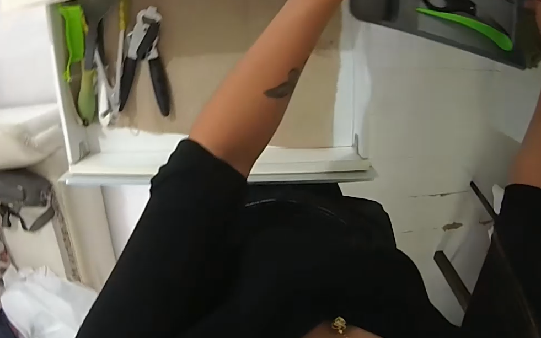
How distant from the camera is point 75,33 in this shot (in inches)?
20.13

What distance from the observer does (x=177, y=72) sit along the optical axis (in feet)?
1.853

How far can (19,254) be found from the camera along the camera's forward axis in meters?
1.067

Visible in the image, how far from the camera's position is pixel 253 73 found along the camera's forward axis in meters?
0.298

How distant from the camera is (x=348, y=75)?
585mm

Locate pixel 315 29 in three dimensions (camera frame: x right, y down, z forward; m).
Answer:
(0.050, -0.132, 0.311)

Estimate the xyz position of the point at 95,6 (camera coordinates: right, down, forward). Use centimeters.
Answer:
(-28.3, -27.7, 46.9)

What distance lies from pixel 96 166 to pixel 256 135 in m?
0.424

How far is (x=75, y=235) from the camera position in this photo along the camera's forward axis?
3.469 feet

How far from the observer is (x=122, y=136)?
0.626m

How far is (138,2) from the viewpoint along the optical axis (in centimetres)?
50.6

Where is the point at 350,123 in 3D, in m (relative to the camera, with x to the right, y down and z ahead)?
(0.152, -0.081, 0.618)

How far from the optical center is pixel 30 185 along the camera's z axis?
2.847 ft
